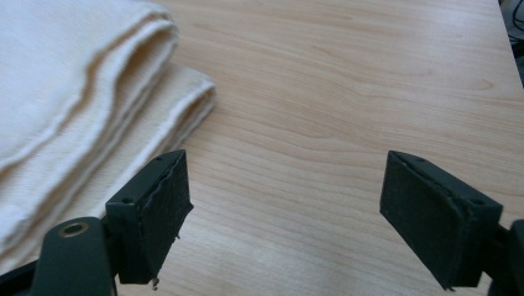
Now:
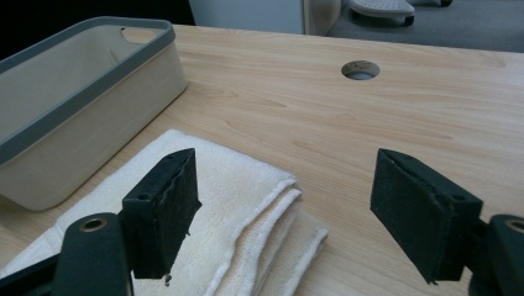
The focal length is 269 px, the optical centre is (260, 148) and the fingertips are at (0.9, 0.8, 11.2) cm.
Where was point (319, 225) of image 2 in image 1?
[204, 77]
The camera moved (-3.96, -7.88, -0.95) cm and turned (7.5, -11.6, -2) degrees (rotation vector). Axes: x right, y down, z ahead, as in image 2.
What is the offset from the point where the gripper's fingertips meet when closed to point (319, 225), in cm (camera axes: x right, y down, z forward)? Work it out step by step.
Same point in image 1: (204, 77)
Lens distortion: small
With the camera's turn undone = (204, 77) rotated by (-7.5, 11.6, 2) degrees = (262, 114)
Shift in y = 114 - 225 = -111 px
Pixels from centre = 114 - 148 = -34 px
Depth = (focal length * move down - pixels from centre * move ahead) / shift = (269 * (-7.88) - (-34) * (-0.95)) / (-111) = (-2119.72 - 32.3) / (-111) = -2152.02 / (-111) = 19.4 cm
Right of the camera = (x - centre x) * depth / focal length = (319 - 260) * 19.4 / 269 = 4.3 cm
Down from the camera = (y - centre y) * depth / focal length = (225 - 148) * 19.4 / 269 = 5.6 cm
From the fingertips = (right, down, depth) - fingertips = (4.3, 5.6, 19.4) - (0.9, 0.8, 11.2) = (3.4, 4.8, 8.2) cm
Between the fingers? no
